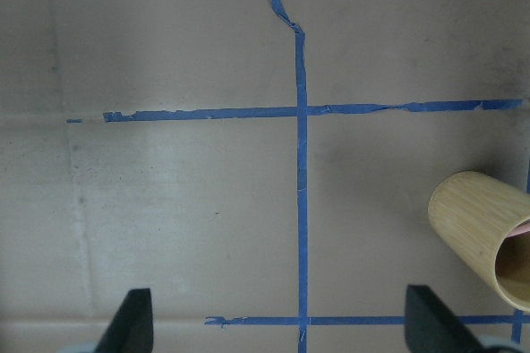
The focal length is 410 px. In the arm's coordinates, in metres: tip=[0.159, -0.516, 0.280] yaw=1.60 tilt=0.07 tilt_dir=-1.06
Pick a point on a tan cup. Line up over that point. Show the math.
Tan cup: at (485, 236)
Going straight down, the gripper lands at: (274, 167)
Gap right in the picture ≈ 0.166 m
Gap up in the picture ≈ -0.038 m
Picture right, in the arm's axes = (cos(yaw), sin(yaw)) = (cos(1.60), sin(1.60)) = (-0.029, 1.000)
Picture up, in the arm's axes = (-sin(yaw), cos(yaw)) = (-1.000, -0.029)
Move = gap right · picture right + gap up · picture up = 0.166 · (-0.029, 1.000) + (-0.038) · (-1.000, -0.029) = (0.033, 0.167) m
Target = tip + move = (0.159, -0.516) + (0.033, 0.167) = (0.192, -0.349) m
Length of the move = √(0.033² + 0.167²) = 0.170 m
Lined up before moving (within 0.02 m)? 0.170 ≥ 0.02, so no
